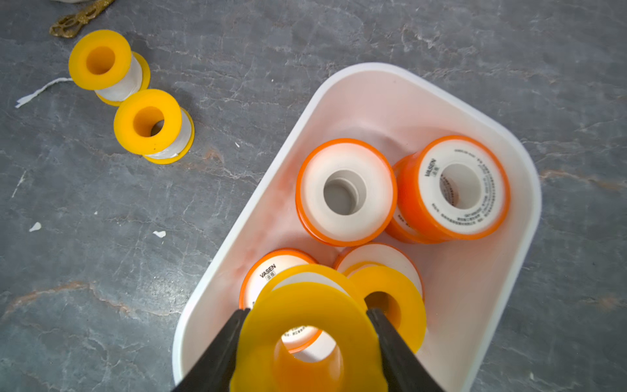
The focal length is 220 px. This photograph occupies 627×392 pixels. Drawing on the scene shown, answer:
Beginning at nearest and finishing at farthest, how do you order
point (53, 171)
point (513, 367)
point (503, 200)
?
point (503, 200)
point (513, 367)
point (53, 171)

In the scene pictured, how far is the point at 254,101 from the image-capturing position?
0.725 feet

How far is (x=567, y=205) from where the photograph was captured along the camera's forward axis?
0.205 meters

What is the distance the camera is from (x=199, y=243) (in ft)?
0.661

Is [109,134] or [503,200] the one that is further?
[109,134]

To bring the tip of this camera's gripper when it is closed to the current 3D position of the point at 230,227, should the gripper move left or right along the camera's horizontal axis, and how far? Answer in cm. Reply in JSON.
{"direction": "left", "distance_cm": 7.2}

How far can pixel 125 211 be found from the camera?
0.206 meters

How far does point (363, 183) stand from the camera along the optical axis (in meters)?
0.157

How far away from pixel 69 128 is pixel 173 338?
0.217 metres

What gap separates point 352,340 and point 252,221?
0.309 feet

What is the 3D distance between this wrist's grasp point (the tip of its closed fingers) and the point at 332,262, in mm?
99

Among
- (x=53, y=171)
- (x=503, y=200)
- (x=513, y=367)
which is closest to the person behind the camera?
(x=503, y=200)

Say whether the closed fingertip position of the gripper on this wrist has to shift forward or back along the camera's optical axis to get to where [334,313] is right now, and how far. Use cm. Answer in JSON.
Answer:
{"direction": "back", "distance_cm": 1.9}

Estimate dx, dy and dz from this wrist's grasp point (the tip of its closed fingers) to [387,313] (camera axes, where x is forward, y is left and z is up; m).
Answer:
(0.058, -0.056, -0.026)

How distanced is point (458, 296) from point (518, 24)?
0.274m

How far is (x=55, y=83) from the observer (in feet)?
0.737

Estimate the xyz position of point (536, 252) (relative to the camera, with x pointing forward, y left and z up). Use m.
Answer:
(0.199, -0.210, -0.049)

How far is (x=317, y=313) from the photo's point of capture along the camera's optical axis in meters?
0.077

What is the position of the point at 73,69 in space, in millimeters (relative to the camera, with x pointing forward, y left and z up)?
(200, 214, 108)

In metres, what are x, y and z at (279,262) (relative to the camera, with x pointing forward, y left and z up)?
(0.172, 0.022, -0.049)

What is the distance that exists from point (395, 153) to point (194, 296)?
0.192 meters

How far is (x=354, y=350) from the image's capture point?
75mm

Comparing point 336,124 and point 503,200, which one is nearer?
point 503,200

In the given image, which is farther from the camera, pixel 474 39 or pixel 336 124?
pixel 474 39

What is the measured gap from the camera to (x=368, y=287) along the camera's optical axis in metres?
0.145

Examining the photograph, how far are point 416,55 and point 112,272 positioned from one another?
354 mm
